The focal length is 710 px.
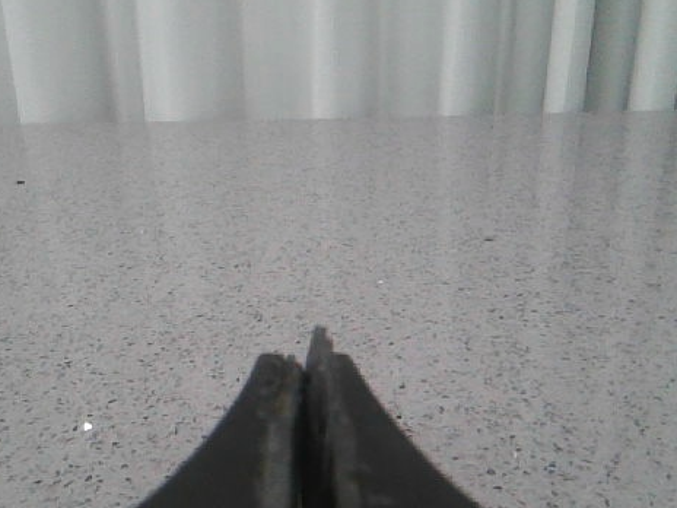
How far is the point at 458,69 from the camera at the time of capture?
71.9cm

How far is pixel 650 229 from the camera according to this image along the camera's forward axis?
43.5 centimetres

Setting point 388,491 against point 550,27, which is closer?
point 388,491

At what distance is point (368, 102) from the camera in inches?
29.41

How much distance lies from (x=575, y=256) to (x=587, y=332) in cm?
8.7

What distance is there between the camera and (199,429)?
0.259m

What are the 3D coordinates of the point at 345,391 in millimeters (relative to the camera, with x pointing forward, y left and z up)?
(104, -1, -20)

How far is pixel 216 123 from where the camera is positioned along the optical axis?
2.405 ft

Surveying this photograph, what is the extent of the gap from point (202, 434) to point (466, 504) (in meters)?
0.195

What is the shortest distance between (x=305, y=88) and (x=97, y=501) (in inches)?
22.41

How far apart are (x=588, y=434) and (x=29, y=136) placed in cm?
61.1

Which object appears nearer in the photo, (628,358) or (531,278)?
(628,358)

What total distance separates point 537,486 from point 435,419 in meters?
0.045

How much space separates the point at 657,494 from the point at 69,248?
0.331m

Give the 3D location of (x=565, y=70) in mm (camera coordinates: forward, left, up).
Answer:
(724, -225, 183)

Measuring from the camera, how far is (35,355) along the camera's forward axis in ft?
1.012

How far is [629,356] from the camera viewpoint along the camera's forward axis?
303 mm

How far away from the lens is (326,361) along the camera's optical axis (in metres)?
0.114

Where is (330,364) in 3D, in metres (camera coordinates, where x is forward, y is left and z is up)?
(0.114, 0.001, -0.017)

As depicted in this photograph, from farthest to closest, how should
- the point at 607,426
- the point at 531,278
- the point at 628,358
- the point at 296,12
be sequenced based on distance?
the point at 296,12, the point at 531,278, the point at 628,358, the point at 607,426

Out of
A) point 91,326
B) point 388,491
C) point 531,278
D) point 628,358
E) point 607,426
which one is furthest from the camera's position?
point 531,278

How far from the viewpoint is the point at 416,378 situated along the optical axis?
289mm

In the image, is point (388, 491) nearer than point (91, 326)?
Yes
